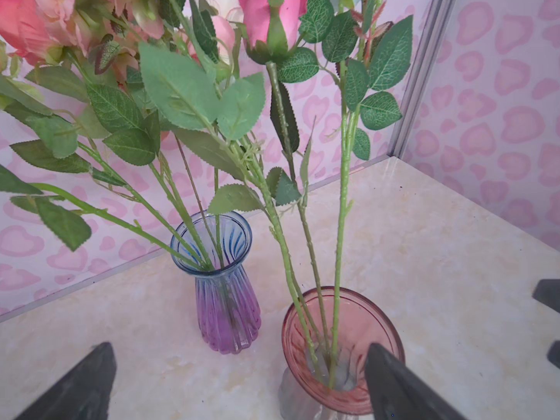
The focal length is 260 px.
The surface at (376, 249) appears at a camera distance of 0.580 m.
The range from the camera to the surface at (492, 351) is 0.451 m.
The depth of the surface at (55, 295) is 0.488 m.
